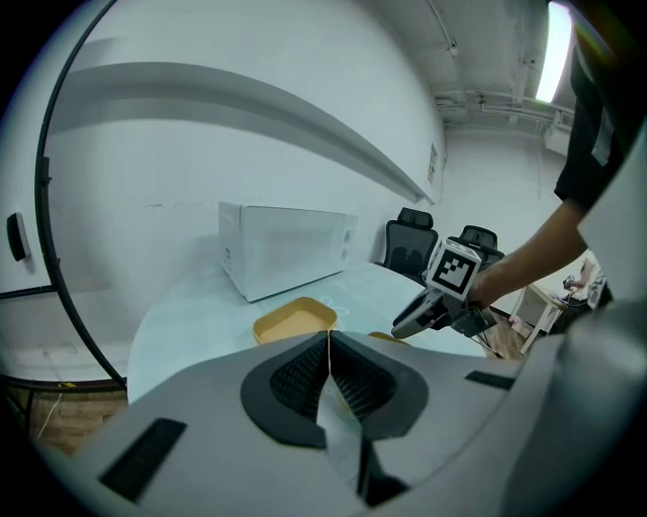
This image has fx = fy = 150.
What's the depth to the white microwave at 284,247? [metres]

0.398 metres.

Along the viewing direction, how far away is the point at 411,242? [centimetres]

134.6 centimetres.

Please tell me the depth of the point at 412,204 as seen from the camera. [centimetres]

198.6 centimetres.

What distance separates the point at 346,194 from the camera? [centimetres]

104.5 centimetres.

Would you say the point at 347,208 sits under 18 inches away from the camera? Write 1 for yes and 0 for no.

0

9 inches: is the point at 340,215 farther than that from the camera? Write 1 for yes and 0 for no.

1

